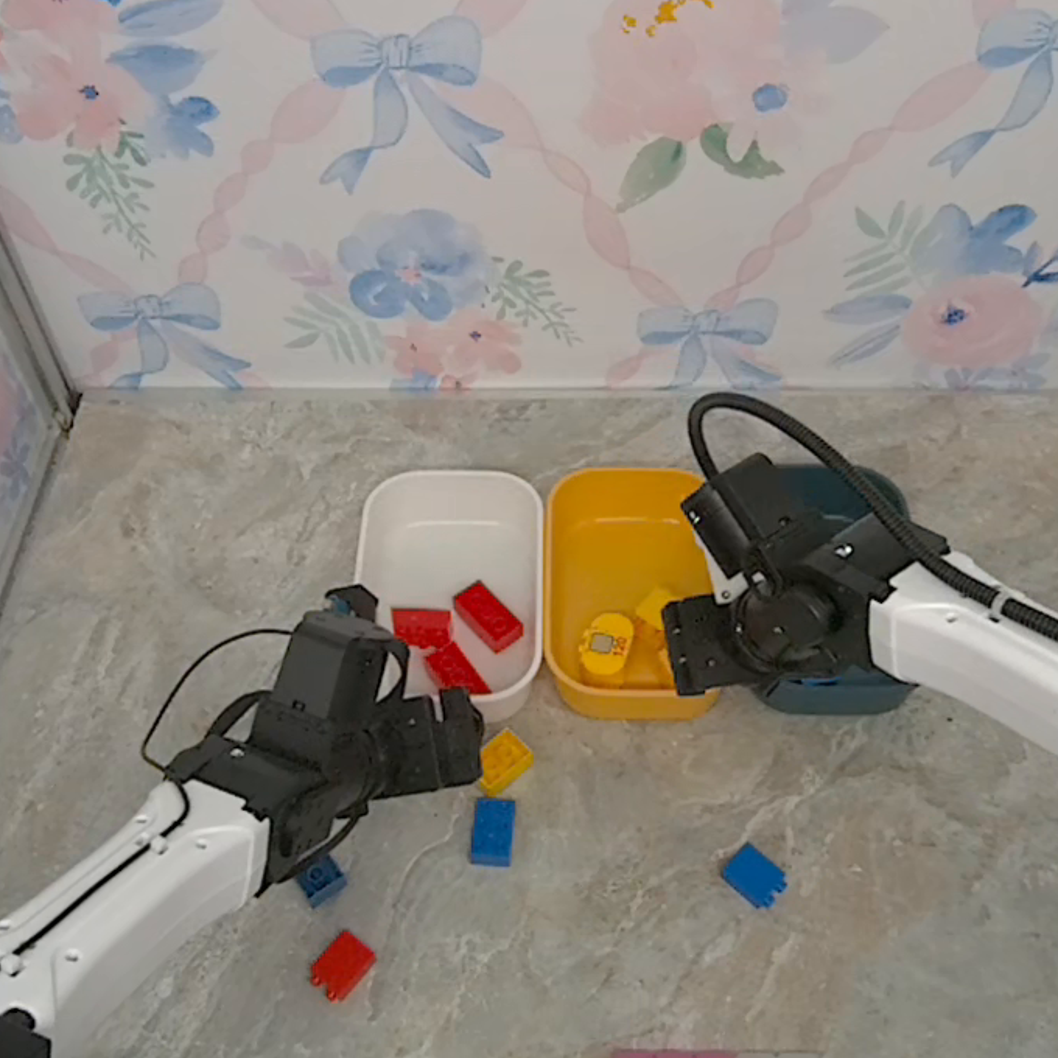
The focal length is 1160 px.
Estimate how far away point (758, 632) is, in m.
0.74
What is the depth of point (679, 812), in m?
0.94
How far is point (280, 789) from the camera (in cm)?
62.4
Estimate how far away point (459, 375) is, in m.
1.25
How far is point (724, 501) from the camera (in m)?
0.72
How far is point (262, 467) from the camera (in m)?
1.17
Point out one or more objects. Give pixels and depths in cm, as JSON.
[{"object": "red small brick", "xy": [347, 959], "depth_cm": 87.9}]
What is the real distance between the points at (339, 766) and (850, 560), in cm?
32.6
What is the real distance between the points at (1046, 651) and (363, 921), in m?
0.56
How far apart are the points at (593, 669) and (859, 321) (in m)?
0.48
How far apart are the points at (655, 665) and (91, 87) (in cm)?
69.3
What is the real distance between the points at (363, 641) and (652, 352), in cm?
63.0
